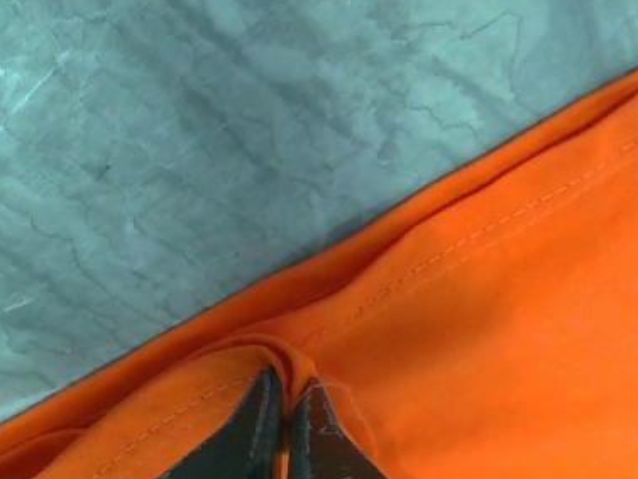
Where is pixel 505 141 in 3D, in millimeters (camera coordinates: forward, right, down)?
(154, 43, -22)

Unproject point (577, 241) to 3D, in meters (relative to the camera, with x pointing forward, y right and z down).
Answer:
(0.171, 0.067, 0.001)

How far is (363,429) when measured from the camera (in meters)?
0.179

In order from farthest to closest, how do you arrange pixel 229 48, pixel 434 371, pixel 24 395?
pixel 434 371, pixel 24 395, pixel 229 48

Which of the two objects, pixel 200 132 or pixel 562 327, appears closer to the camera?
pixel 200 132

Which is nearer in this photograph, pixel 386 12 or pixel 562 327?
pixel 386 12

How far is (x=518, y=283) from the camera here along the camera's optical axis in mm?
173

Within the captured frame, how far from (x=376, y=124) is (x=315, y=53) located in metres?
0.020

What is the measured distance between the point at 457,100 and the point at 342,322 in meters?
0.058

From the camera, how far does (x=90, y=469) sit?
0.500ft

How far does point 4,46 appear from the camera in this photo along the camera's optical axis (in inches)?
4.66

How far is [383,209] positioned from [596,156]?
5.3 centimetres

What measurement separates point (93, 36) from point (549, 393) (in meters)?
0.154

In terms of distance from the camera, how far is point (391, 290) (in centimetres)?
16.2

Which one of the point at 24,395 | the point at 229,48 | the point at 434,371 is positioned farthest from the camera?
the point at 434,371

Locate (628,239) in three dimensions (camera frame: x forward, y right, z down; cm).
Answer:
(17.6, 8.2, 0.0)

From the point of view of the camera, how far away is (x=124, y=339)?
153mm

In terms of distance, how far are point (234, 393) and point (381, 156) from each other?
0.211 ft

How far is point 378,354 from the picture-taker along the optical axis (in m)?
0.170

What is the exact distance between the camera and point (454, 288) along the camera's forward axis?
0.167 metres

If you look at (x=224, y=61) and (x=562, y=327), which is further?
(x=562, y=327)

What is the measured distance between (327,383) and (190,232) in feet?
0.178

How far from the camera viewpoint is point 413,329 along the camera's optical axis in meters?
0.170
